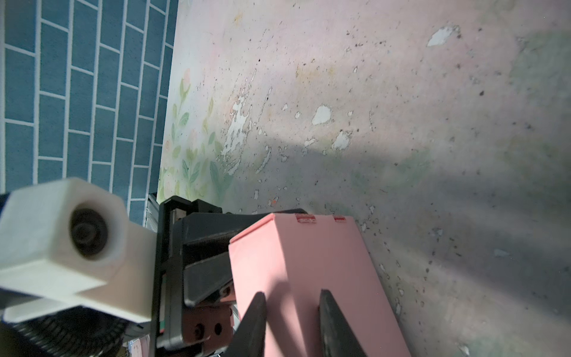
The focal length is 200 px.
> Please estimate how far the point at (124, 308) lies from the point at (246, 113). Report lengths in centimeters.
24.3 centimetres
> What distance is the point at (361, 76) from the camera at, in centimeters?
17.8 centimetres
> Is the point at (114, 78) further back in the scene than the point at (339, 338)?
yes
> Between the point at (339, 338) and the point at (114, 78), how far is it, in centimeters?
66.9 centimetres
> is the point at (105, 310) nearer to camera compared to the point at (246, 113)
yes
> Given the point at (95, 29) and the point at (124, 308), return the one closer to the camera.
the point at (124, 308)
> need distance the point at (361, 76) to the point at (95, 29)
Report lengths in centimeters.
60.1 centimetres
